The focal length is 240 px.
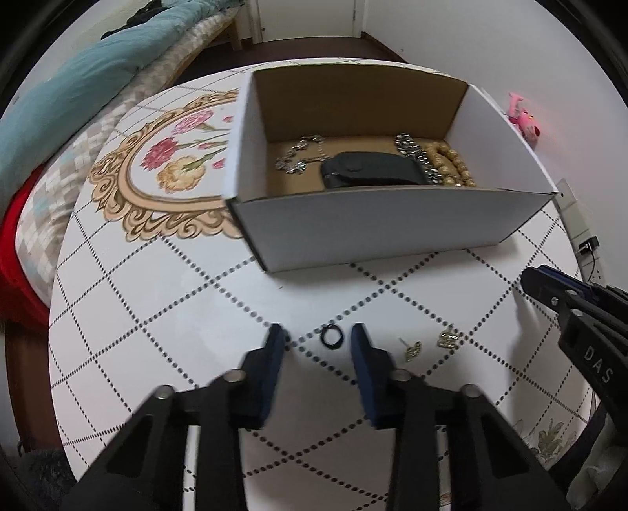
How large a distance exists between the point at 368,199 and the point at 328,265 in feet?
0.211

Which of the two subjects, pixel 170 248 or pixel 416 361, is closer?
pixel 416 361

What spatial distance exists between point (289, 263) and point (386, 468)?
133 millimetres

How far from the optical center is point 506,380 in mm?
111

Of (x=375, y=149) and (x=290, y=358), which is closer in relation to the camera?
(x=290, y=358)

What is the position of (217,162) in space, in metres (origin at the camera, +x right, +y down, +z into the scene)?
(-0.081, -0.087, 0.176)

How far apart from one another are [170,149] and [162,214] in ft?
0.277

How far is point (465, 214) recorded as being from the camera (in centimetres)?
10.0

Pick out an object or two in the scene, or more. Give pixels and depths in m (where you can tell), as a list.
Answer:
- black band [325,337]
- bead bracelet [451,161]
- teal blanket [78,78]
- white cardboard box [393,224]: 0.103 m

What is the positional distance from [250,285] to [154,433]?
0.328 feet

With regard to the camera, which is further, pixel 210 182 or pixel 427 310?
pixel 210 182

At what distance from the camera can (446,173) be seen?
15.3 centimetres

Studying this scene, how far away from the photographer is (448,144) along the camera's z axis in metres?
0.182

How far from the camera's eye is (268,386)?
0.079 meters

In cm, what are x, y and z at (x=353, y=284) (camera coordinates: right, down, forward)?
(2.2, 1.0, 13.8)

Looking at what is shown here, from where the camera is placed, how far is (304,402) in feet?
0.375

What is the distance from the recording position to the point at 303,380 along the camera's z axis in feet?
0.390

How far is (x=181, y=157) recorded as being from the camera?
0.594 feet
